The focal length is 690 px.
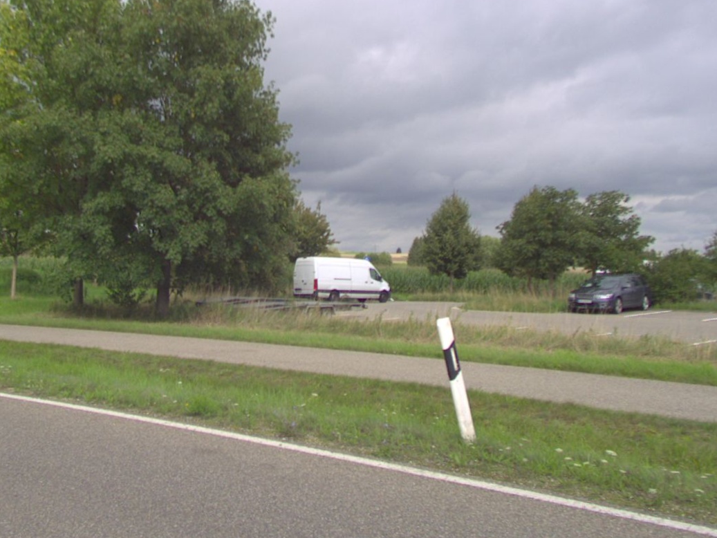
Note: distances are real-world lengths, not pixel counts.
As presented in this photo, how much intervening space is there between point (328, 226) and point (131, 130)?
98.5 feet

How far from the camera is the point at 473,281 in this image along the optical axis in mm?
60936

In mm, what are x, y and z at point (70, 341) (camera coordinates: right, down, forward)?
(-5988, 1492, 13619)

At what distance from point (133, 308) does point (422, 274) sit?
40.6m

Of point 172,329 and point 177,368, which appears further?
point 172,329

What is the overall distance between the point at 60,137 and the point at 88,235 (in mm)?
2618

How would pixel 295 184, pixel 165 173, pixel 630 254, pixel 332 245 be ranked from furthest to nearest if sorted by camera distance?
pixel 332 245
pixel 630 254
pixel 295 184
pixel 165 173

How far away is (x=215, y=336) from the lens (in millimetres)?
14949

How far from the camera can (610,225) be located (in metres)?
34.8

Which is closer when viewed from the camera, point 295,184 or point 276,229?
point 276,229

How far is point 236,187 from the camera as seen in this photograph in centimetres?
1897

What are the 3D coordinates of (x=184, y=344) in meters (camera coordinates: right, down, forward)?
(-3.50, 1.49, 13.60)

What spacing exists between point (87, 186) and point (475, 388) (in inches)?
628

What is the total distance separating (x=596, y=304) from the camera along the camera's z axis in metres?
28.2

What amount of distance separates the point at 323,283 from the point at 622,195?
15338 millimetres

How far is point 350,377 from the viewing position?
9.76 m

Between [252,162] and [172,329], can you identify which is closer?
[172,329]

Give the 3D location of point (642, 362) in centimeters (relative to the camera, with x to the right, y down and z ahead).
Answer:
(419, 138, 1139)

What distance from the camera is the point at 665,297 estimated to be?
31192 millimetres

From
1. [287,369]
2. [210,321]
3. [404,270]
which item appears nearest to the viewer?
[287,369]

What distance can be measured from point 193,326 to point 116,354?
5.75m

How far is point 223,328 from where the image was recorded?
633 inches

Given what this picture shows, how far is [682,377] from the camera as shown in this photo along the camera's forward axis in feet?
34.3
